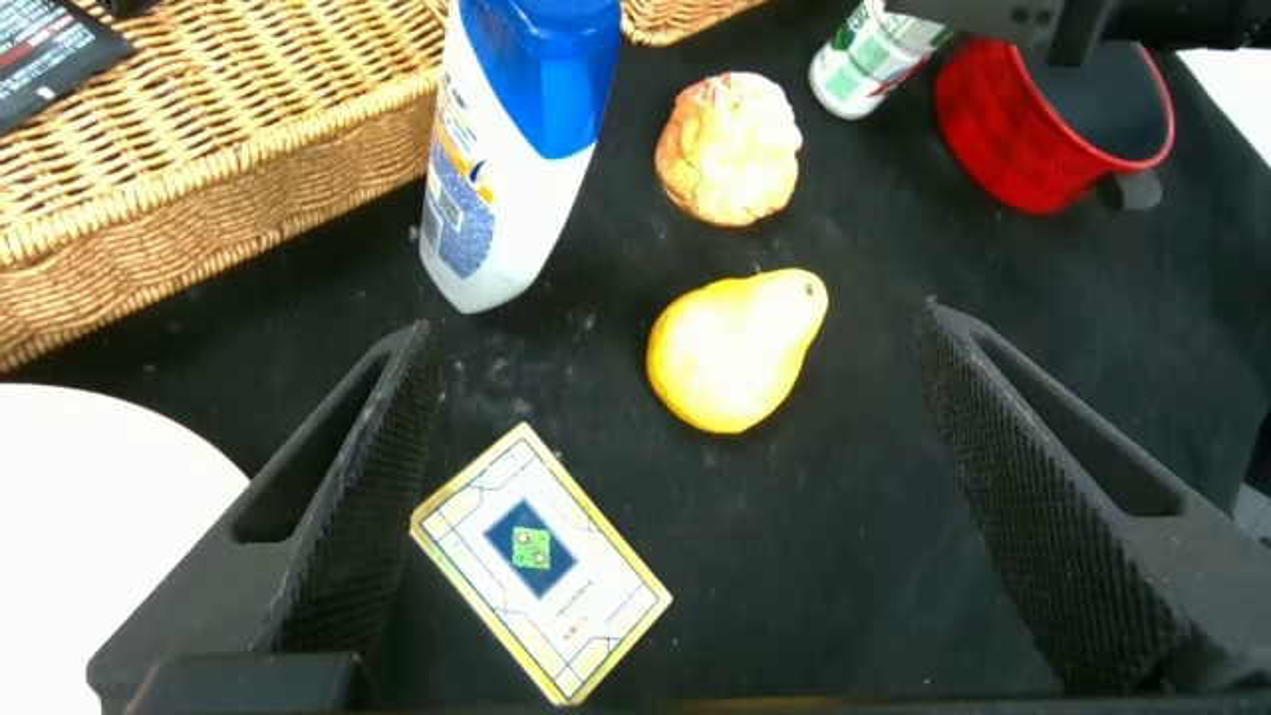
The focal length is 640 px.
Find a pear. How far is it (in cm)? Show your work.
Pixel: (735, 334)
Edges: (692, 423), (761, 275)
Span in pixels = √((761 - 692)² + (423 - 275)²) = 163 px
True span ≈ 7.3 cm
Distance from the camera = focal length × true span / span in pixels = 640 × 7.3 / 163 = 28.7 cm
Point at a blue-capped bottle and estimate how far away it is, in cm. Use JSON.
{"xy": [531, 48], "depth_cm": 15.1}
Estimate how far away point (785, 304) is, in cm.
26.2
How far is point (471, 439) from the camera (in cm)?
27.4
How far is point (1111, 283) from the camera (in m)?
0.460
